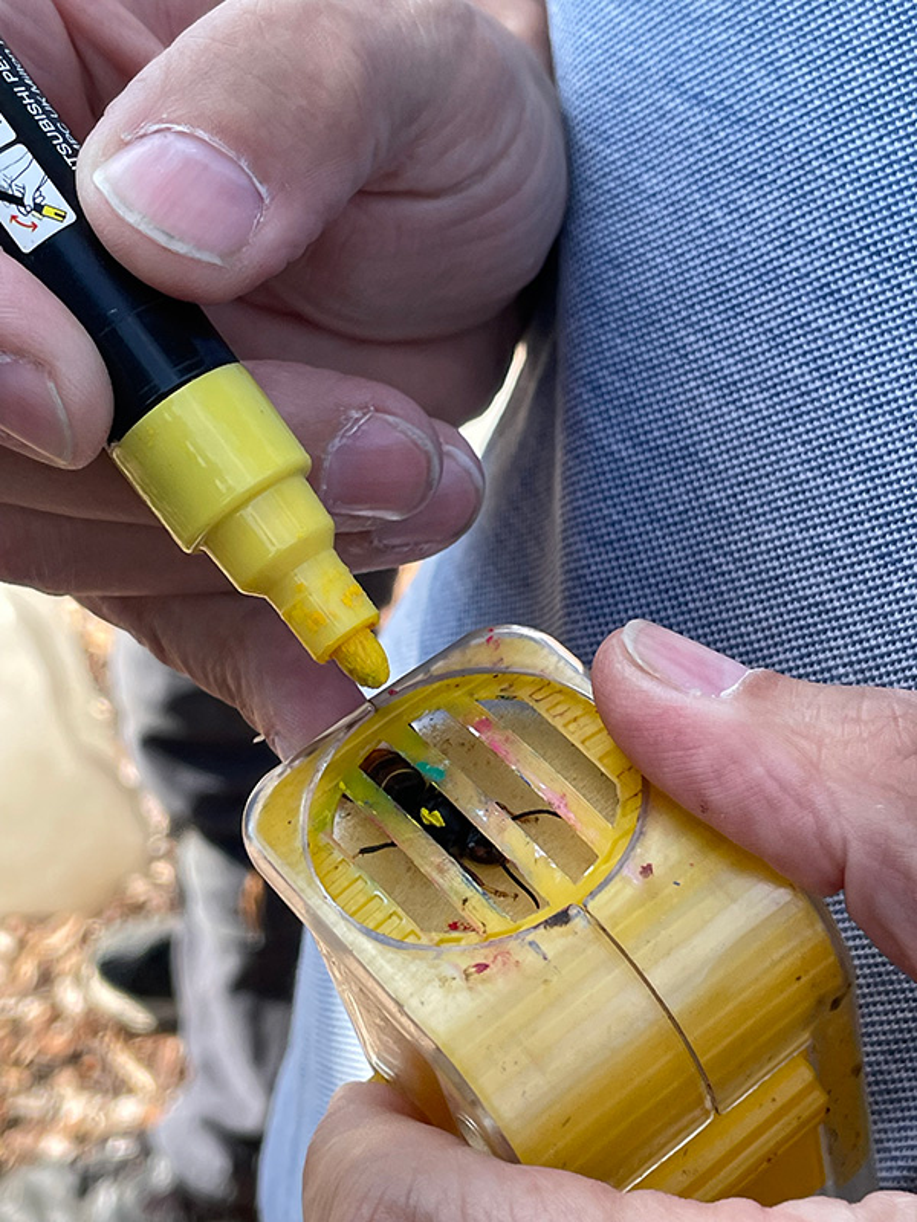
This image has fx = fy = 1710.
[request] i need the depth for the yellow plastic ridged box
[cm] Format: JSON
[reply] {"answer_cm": 13.8}
